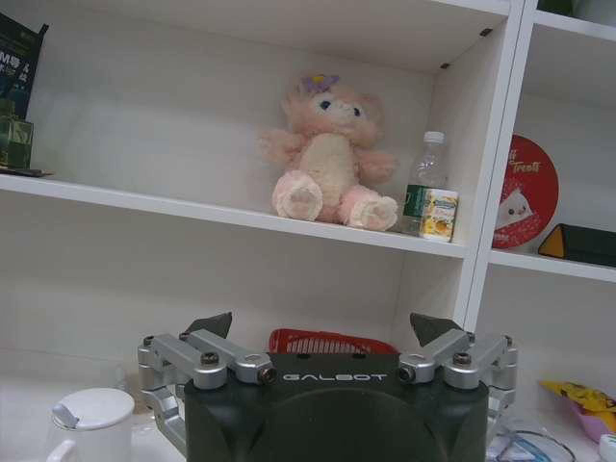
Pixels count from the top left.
camera to the basket at <327, 340> distance pls
No need to be exact. 774 millimetres
Could you work out the distance between the basket at <327, 340> and the spot at <116, 393>? No need to be exact. 416 millimetres
Estimate the distance between the camera and the spot at <225, 217>. No need to be exact. 512 millimetres
When you look at this picture and think about how far things are from the camera, which would you say is nearer, the spot at <80, 214> or the spot at <516, 17>? the spot at <516, 17>
Which is farther away in this picture, the spot at <554, 50> or the spot at <116, 393>? the spot at <554, 50>
The spot at <516, 17> is how far from the spot at <80, 214>? No need to be exact. 806 millimetres
Estimate the camera's range to the spot at <148, 207>. No need to be exact. 503 millimetres
